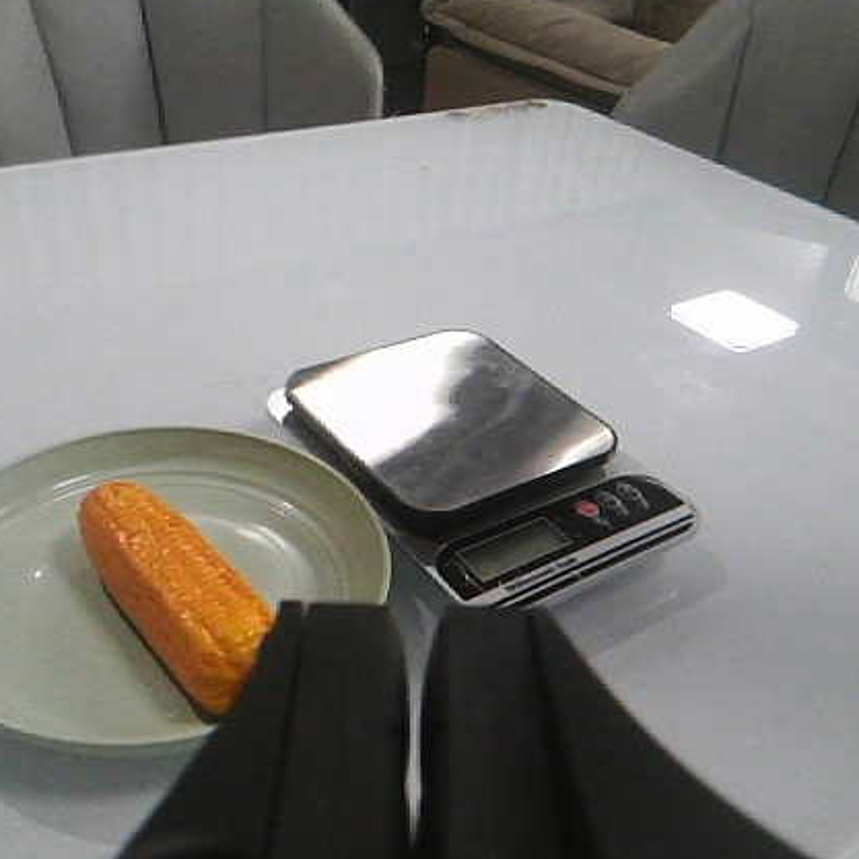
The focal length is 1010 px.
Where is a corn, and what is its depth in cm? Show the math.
Location: (194, 608)
Opposite edges: (131, 623), (216, 550)
Apparent span = √((216 - 131)² + (623 - 550)²) = 112 px
True span ≈ 4.4 cm
Depth = focal length · true span / apparent span = 1010 · 4.4 / 112 = 39.7 cm
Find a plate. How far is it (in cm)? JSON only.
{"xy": [15, 629], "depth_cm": 41.6}
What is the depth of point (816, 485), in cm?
57.4
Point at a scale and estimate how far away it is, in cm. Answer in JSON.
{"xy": [495, 480], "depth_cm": 48.4}
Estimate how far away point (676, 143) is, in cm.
113.6
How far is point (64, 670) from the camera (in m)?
0.40
